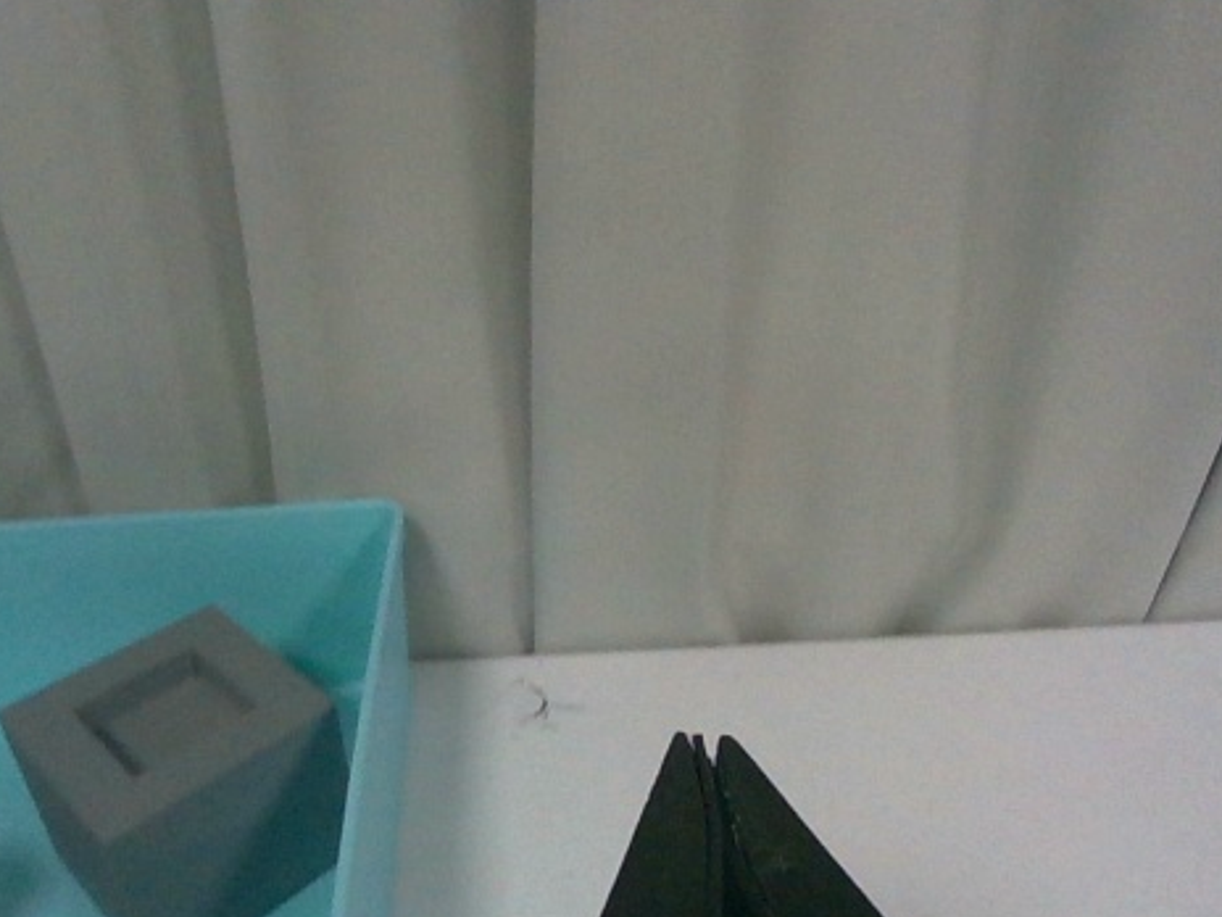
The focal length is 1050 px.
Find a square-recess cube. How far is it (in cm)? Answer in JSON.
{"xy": [183, 760], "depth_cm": 36.3}
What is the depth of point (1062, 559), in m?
0.515
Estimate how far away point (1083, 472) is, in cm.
48.0
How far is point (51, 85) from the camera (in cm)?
36.1
